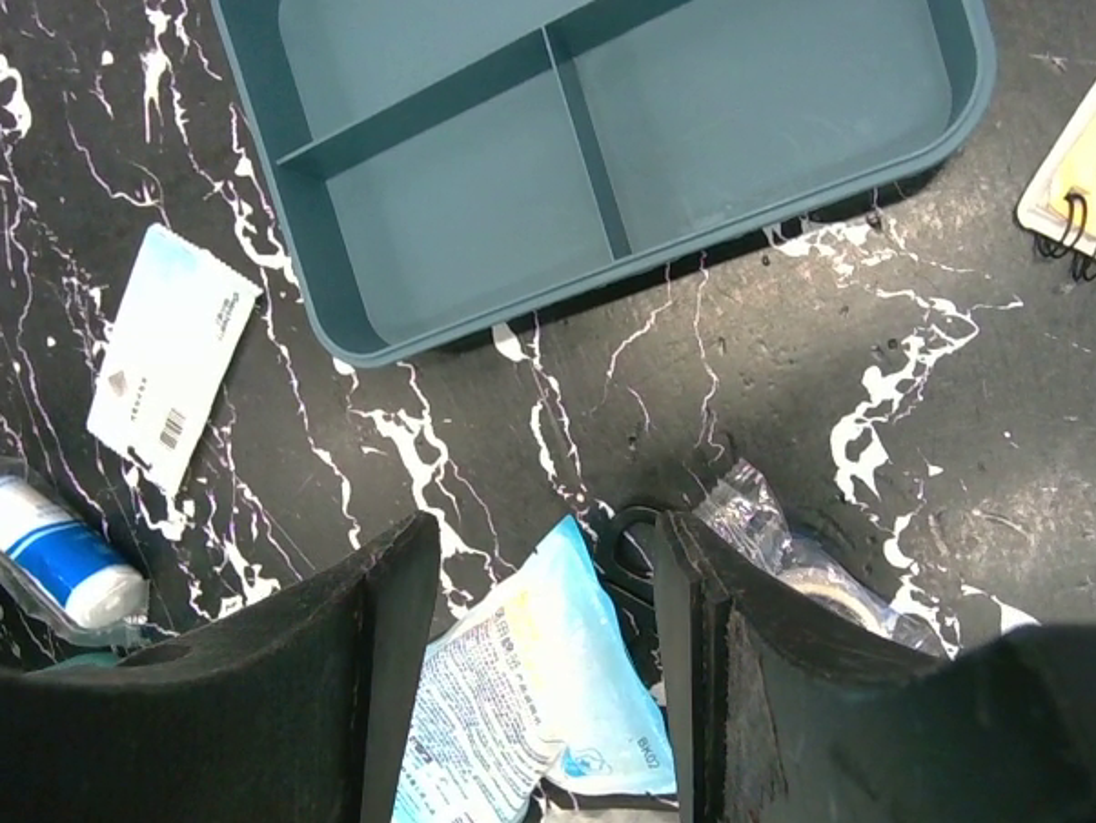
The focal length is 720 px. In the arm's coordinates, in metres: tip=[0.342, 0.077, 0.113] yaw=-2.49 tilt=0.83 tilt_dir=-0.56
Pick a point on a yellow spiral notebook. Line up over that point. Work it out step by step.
Yellow spiral notebook: pixel (1095, 199)
Going straight down, the gripper lands at: (658, 460)
Gap right in the image ≈ 0.117 m
Gap up in the image ≈ 0.076 m
Image right, in the arm's axes = (cos(yaw), sin(yaw)) = (cos(-2.49), sin(-2.49)) = (-0.795, -0.606)
Image up, in the arm's axes = (-sin(yaw), cos(yaw)) = (0.606, -0.795)
Move = gap right × image right + gap up × image up = 0.117 × (-0.795, -0.606) + 0.076 × (0.606, -0.795) = (-0.047, -0.131) m
Target = tip + move = (0.342, 0.077) + (-0.047, -0.131) = (0.295, -0.054) m
Length of the move = √((-0.047)² + (-0.131)²) = 0.139 m
Lined up already (within 0.02 m)? 0.139 ≥ 0.02, so no
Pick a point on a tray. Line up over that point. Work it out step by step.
Tray: pixel (479, 162)
Going straight down, the gripper lands at: (658, 460)
Gap right in the image ≈ -0.064 m
Gap up in the image ≈ 0.101 m
Image right, in the arm's axes = (cos(yaw), sin(yaw)) = (cos(-2.49), sin(-2.49)) = (-0.795, -0.606)
Image up, in the arm's axes = (-sin(yaw), cos(yaw)) = (0.606, -0.795)
Move = gap right × image right + gap up × image up = -0.064 × (-0.795, -0.606) + 0.101 × (0.606, -0.795) = (0.112, -0.042) m
Target = tip + move = (0.342, 0.077) + (0.112, -0.042) = (0.454, 0.035) m
Length of the move = √(0.112² + (-0.042)²) = 0.120 m
Lined up already (within 0.02 m)? 0.120 ≥ 0.02, so no
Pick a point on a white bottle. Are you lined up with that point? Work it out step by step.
White bottle: pixel (79, 574)
Going straight down, the gripper lands at: (658, 460)
Gap right in the image ≈ -0.243 m
Gap up in the image ≈ -0.058 m
Image right, in the arm's axes = (cos(yaw), sin(yaw)) = (cos(-2.49), sin(-2.49)) = (-0.795, -0.606)
Image up, in the arm's axes = (-sin(yaw), cos(yaw)) = (0.606, -0.795)
Move = gap right × image right + gap up × image up = -0.243 × (-0.795, -0.606) + (-0.058) × (0.606, -0.795) = (0.158, 0.193) m
Target = tip + move = (0.342, 0.077) + (0.158, 0.193) = (0.500, 0.270) m
Length of the move = √(0.158² + 0.193²) = 0.249 m
Lined up (within 0.02 m)? 0.249 ≥ 0.02, so no
